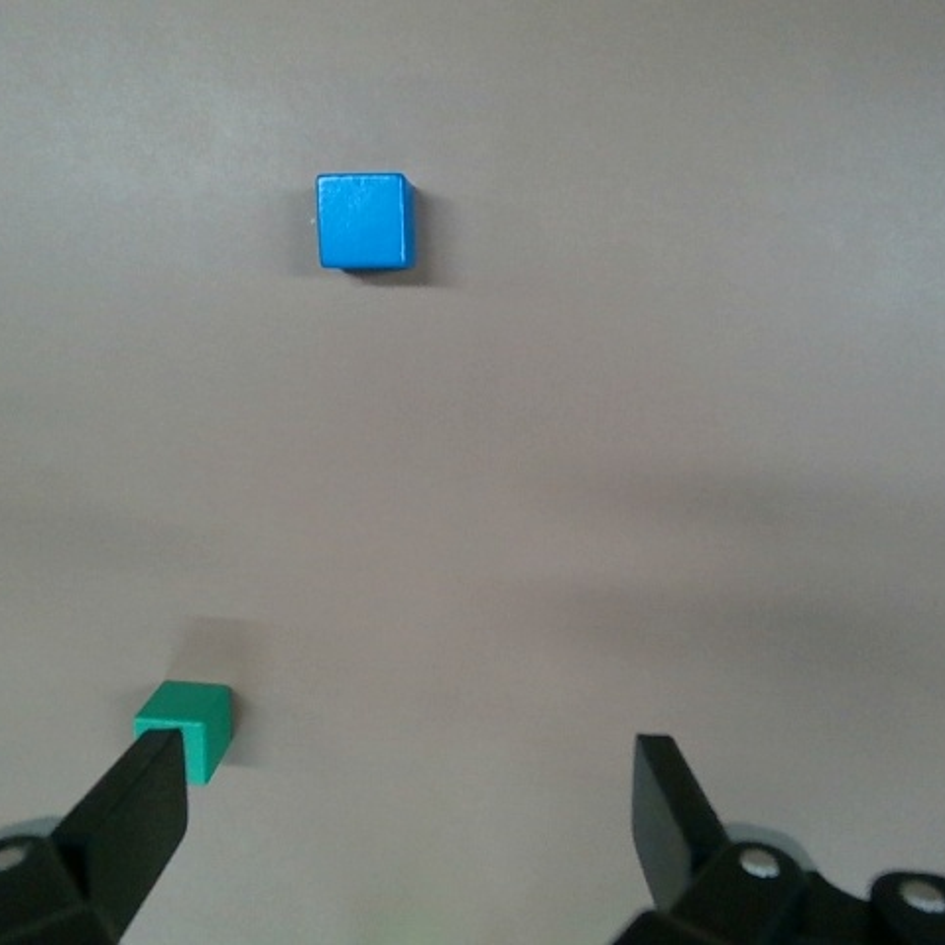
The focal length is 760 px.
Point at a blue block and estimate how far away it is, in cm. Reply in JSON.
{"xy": [365, 207], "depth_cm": 41.8}
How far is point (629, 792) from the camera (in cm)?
56.5
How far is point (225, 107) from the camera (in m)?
0.452
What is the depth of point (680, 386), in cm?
48.7
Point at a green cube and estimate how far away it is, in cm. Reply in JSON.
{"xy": [189, 707], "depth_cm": 52.5}
